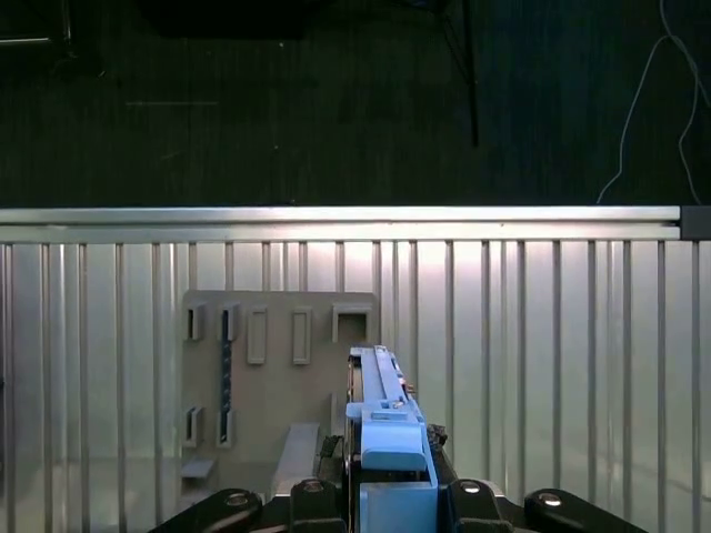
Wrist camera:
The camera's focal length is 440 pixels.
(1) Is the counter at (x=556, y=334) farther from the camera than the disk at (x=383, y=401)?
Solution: Yes
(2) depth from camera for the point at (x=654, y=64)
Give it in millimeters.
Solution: 1332 millimeters
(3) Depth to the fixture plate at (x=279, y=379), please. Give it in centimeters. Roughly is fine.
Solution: 47 centimeters
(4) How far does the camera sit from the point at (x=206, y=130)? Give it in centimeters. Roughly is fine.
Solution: 127 centimeters
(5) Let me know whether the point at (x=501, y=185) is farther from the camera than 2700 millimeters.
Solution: No
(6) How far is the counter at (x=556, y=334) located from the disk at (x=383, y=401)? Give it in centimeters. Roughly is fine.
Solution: 38 centimeters
